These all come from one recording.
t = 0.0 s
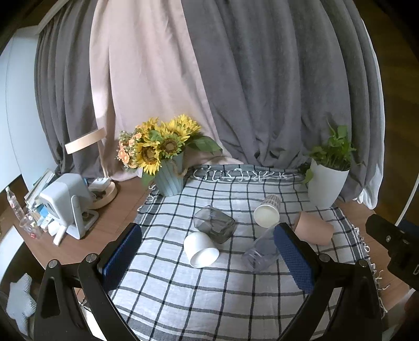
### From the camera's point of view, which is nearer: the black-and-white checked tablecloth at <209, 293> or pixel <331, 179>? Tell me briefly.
Should be the black-and-white checked tablecloth at <209, 293>.

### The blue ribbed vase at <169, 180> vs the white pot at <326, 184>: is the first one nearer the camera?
No

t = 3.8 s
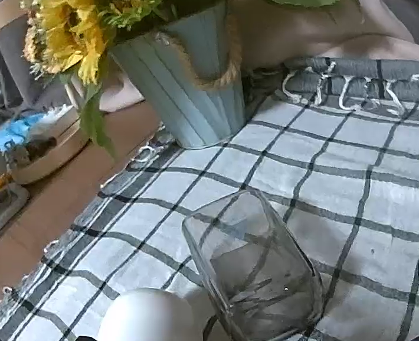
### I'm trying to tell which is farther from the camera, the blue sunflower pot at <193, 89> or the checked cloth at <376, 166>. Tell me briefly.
The blue sunflower pot.

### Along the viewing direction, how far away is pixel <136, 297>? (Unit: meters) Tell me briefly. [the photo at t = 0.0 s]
About 0.252 m from the camera.

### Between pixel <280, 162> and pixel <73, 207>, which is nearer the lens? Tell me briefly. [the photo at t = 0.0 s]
Pixel <73, 207>, by the look of it.

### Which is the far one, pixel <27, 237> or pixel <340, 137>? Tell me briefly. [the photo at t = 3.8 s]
pixel <27, 237>

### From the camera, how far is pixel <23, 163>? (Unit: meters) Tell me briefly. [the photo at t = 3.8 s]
About 0.559 m from the camera.

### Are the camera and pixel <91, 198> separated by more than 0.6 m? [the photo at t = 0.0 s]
No

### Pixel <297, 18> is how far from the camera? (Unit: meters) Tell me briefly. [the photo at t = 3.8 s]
Approximately 0.407 m.

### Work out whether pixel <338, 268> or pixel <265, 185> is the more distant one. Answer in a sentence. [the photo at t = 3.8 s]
Pixel <265, 185> is the more distant one.

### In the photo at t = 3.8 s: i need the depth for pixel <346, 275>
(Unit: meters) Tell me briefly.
Maybe 0.230 m.

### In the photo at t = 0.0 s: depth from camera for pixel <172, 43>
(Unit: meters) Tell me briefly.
Roughly 0.398 m.

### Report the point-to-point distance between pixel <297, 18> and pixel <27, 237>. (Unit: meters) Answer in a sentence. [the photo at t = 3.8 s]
It's about 0.443 m.

